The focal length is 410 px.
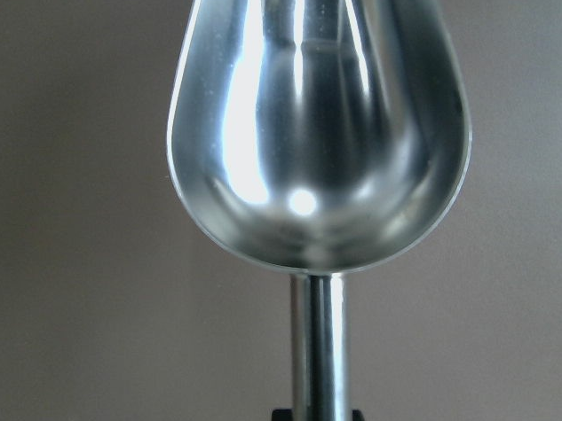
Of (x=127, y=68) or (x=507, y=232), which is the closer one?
(x=127, y=68)

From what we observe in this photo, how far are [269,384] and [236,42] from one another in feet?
0.68

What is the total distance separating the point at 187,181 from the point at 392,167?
6.8 centimetres

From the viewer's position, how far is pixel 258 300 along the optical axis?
0.26 meters

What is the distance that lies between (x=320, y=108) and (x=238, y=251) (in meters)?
0.06

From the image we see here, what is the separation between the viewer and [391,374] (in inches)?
10.39

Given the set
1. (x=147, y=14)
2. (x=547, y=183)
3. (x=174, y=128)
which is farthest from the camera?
(x=547, y=183)

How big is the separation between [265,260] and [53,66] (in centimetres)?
19.6

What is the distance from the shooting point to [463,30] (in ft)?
0.80

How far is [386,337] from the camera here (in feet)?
0.86

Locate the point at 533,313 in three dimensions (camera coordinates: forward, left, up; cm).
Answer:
(26.4, -16.3, -6.6)

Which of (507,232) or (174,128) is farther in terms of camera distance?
(507,232)

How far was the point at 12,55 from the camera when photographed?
0.23m

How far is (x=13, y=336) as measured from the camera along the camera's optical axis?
9.87 inches

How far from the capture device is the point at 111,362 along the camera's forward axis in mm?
255

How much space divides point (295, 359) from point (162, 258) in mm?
158

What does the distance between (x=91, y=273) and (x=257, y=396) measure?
0.423ft

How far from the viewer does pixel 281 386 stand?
261 millimetres

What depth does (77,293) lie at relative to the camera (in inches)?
9.83

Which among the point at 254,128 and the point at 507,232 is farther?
the point at 507,232

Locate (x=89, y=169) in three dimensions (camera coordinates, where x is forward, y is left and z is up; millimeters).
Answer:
(242, 113, 24)

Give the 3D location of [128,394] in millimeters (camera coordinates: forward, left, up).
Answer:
(258, 96, -116)

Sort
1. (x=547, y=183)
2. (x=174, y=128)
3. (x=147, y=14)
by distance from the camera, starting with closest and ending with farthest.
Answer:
(x=174, y=128)
(x=147, y=14)
(x=547, y=183)
